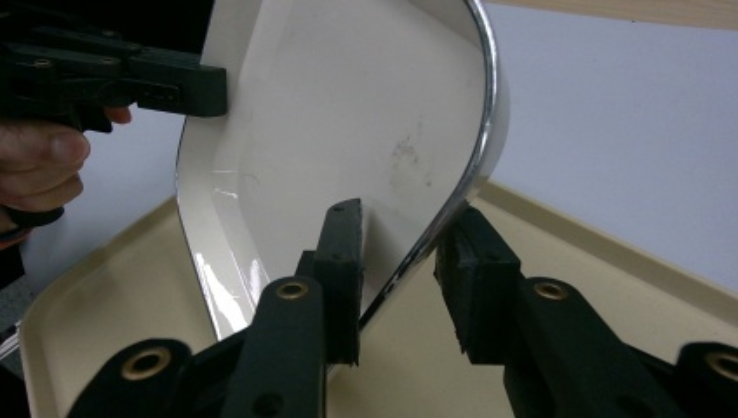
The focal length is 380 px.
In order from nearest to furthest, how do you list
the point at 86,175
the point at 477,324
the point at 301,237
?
the point at 477,324
the point at 301,237
the point at 86,175

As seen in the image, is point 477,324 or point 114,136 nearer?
point 477,324

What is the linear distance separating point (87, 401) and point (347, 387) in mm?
145

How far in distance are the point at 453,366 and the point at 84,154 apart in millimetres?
196

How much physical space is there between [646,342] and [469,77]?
15.0 centimetres

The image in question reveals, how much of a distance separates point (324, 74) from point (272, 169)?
50 mm

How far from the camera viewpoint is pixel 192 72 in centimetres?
16.3

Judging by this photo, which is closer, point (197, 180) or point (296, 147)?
point (296, 147)

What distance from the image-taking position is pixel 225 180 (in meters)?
0.190

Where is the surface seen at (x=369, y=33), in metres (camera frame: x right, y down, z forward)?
(0.000, -0.053, 0.114)

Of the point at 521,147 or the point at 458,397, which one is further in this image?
the point at 521,147

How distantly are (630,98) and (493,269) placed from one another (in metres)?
0.263

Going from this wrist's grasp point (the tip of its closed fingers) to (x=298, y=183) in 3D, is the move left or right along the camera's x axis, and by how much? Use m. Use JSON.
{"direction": "left", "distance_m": 0.037}

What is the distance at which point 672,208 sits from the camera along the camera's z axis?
0.661 feet

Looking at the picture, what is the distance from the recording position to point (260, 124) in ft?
0.566

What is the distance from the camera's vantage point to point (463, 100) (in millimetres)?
88

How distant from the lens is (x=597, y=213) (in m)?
0.210

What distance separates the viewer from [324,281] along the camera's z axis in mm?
74

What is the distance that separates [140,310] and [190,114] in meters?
0.142

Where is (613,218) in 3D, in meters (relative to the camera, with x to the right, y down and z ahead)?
(0.134, 0.006, 0.205)

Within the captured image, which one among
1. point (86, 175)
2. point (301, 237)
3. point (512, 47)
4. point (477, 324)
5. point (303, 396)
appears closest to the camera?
point (303, 396)

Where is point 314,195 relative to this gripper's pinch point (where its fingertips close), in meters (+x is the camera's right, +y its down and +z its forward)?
(-0.029, -0.011, 0.030)

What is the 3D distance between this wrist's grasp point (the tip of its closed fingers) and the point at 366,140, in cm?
2.9

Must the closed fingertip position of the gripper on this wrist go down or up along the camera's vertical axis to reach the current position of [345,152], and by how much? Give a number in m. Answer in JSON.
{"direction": "up", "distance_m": 0.025}

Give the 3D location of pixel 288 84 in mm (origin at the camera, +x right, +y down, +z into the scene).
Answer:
(-34, -52, 159)

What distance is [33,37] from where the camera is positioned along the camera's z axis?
16.8 cm

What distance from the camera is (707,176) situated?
20.9 centimetres
